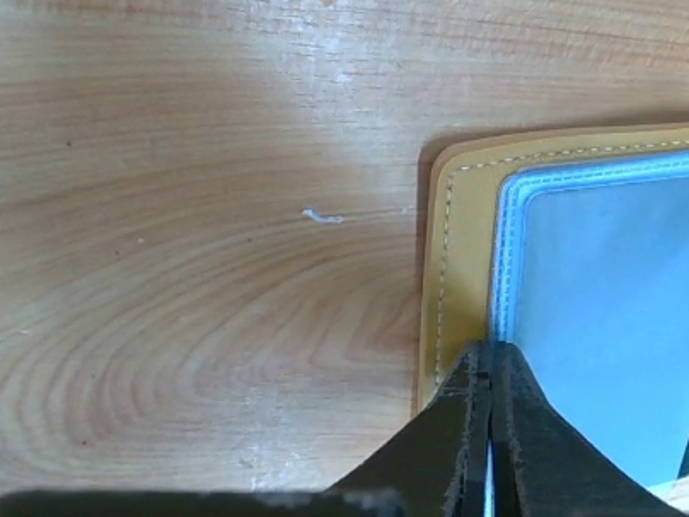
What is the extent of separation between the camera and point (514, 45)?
120mm

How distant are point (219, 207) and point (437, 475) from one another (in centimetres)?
5.7

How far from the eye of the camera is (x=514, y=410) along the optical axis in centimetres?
10.1

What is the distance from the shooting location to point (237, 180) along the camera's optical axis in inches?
4.61

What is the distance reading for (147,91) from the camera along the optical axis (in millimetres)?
107

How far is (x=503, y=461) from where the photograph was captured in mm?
85

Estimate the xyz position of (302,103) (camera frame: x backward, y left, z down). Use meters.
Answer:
(-0.114, 0.006, -0.023)

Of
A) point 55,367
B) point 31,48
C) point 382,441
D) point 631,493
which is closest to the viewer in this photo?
point 631,493

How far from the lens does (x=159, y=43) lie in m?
0.104

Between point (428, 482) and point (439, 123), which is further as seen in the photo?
point (439, 123)

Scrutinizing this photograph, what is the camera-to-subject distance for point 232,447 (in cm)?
14.2

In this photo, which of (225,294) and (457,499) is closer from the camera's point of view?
(457,499)

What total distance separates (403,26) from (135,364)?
6.8cm

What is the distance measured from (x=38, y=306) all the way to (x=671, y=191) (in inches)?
4.45

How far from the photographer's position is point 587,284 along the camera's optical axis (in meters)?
0.144

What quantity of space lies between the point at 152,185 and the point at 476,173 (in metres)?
0.052

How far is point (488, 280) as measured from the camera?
0.456 ft

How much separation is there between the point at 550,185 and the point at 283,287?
0.051 meters

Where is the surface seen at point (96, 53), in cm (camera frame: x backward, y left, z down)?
(-10.3, 3.1, -2.6)

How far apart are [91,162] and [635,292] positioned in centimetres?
10.4

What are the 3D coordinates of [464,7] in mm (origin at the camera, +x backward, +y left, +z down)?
(-114, -19, -39)

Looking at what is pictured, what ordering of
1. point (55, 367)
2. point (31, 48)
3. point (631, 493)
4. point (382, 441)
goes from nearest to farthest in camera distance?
point (631, 493), point (31, 48), point (55, 367), point (382, 441)

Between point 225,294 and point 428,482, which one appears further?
point 225,294
